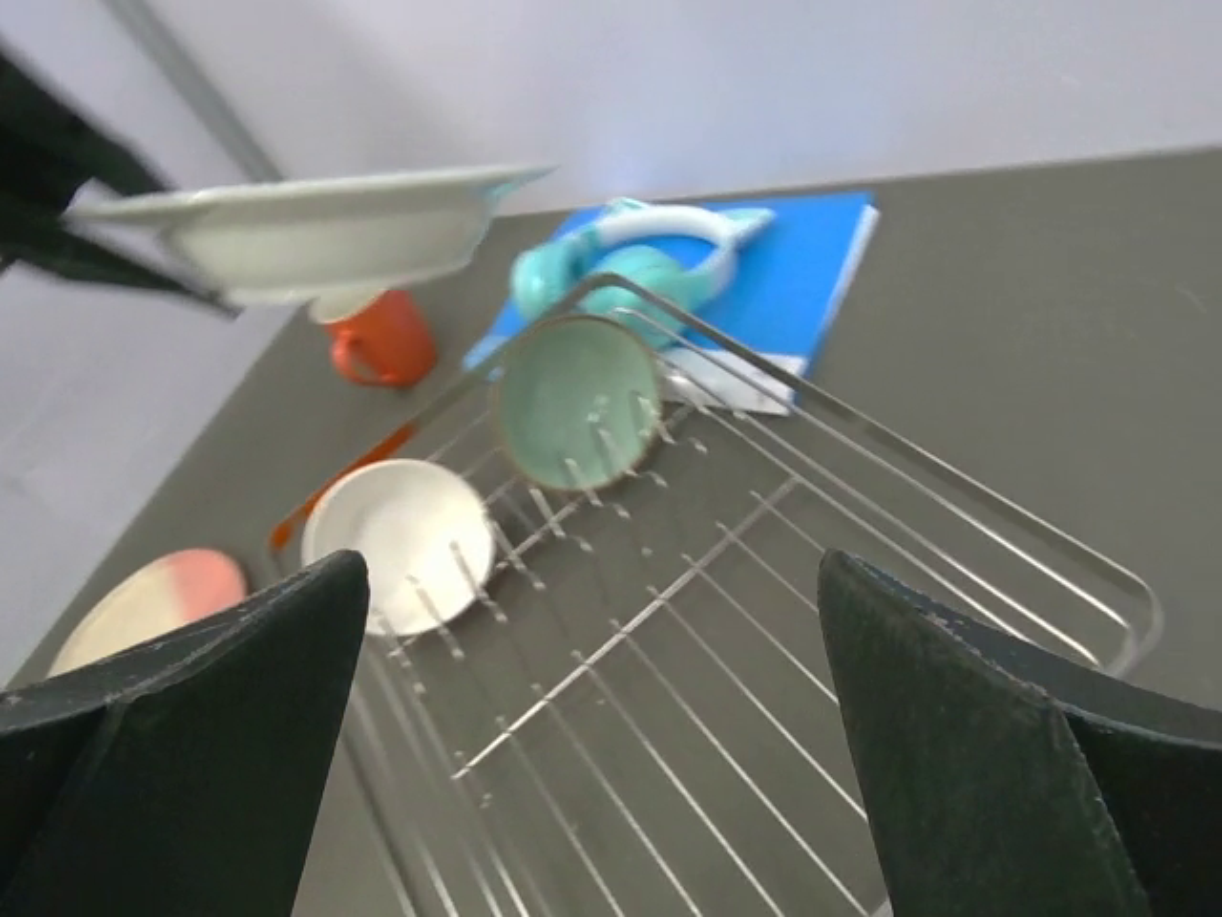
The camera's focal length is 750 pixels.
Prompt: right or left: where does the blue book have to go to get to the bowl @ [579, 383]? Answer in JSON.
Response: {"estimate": "left"}

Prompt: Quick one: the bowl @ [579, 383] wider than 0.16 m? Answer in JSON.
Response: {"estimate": false}

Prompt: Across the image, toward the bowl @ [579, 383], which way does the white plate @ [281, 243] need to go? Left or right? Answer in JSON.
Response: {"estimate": "right"}

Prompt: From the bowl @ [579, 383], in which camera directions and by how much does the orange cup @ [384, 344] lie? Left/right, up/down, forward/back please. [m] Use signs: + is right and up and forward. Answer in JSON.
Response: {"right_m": -0.186, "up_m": 0.053, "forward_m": 0.163}

